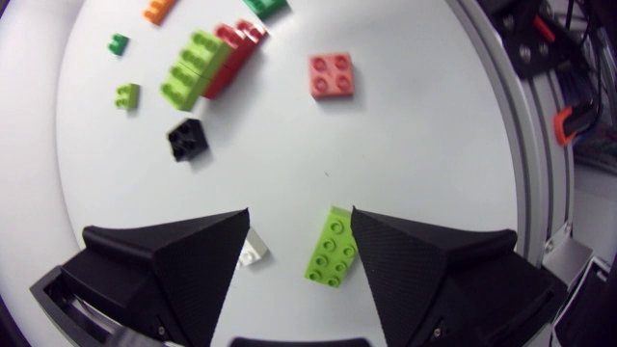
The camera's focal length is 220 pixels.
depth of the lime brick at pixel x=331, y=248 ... 6.0 in.
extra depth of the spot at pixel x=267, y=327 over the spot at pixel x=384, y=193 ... 1.4 in.
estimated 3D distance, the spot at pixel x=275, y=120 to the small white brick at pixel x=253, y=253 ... 4.5 in.
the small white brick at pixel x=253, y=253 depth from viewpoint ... 6.7 in.
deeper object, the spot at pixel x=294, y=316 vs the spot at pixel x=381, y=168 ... The spot at pixel x=294, y=316.
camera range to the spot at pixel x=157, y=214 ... 8.6 in.
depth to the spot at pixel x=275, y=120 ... 7.0 in.
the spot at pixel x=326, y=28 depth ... 6.5 in.
